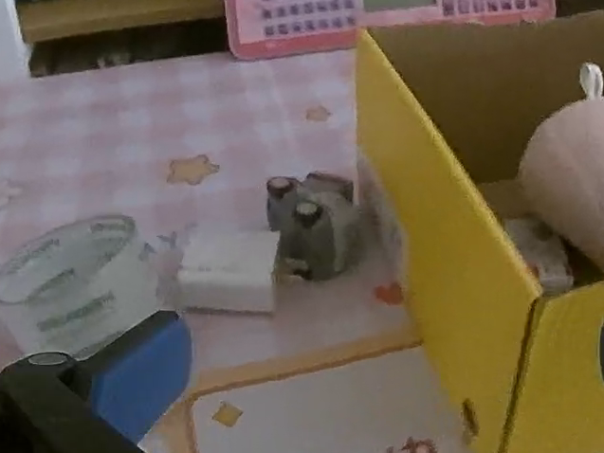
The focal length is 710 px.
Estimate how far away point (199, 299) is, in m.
0.350
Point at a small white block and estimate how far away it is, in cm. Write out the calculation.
Location: (228, 274)
Edges: (225, 313), (228, 232)
Span in pixels = √((228 − 225)² + (313 − 232)²) = 81 px
Real span ≈ 4.2 cm
Depth = focal length × real span / span in pixels = 710 × 4.2 / 81 = 36.8 cm
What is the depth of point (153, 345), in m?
0.114
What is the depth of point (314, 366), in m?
0.328
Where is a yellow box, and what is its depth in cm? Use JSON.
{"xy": [472, 244], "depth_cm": 25.0}
